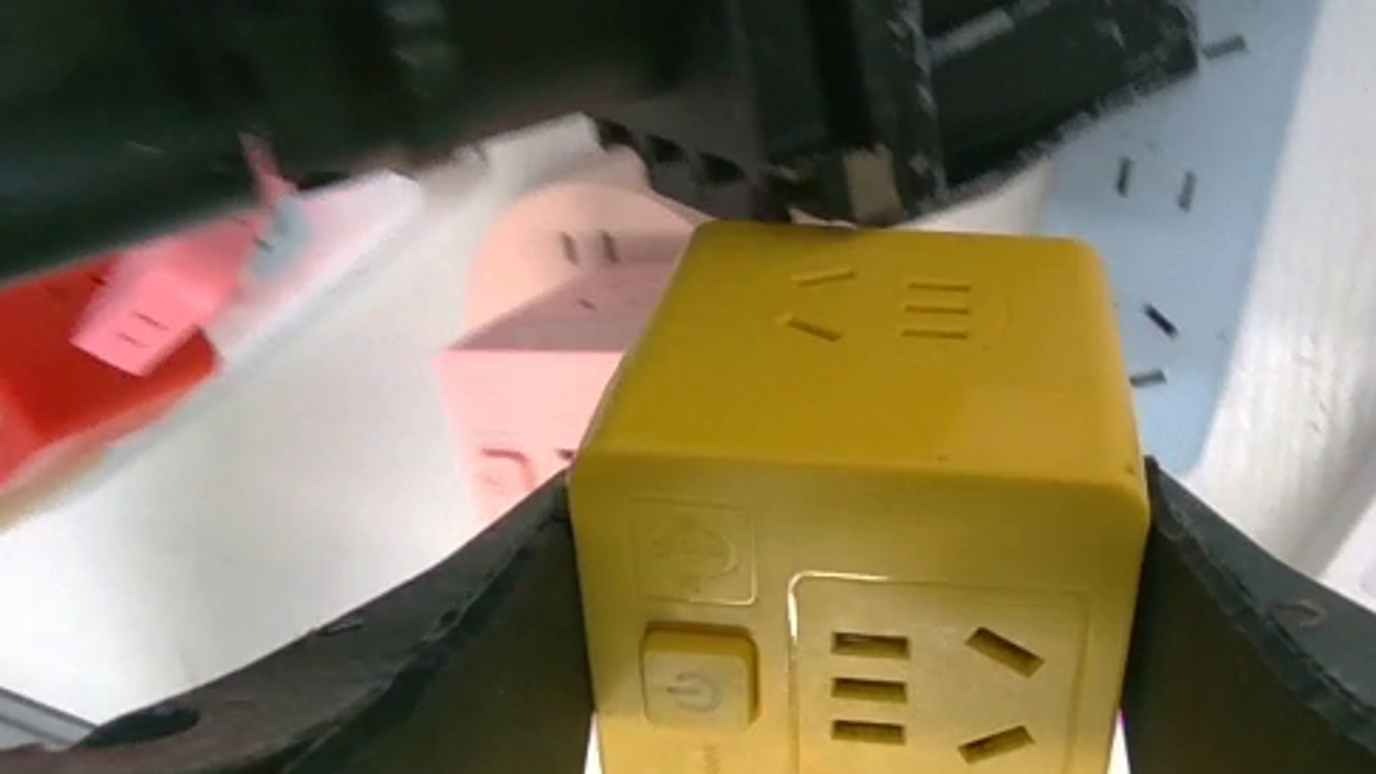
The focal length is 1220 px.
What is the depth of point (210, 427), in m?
0.450
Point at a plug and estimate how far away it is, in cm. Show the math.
Pixel: (857, 473)
Endpoints: (572, 518), (1137, 567)
Size in pixels = √((1137 − 572)² + (567 − 518)²) = 567 px
Actual size ≈ 5.6 cm
Distance = focal length × actual size / size in pixels = 1220 × 5.6 / 567 = 12.0 cm
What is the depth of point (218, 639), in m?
0.502
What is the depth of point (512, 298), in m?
0.319
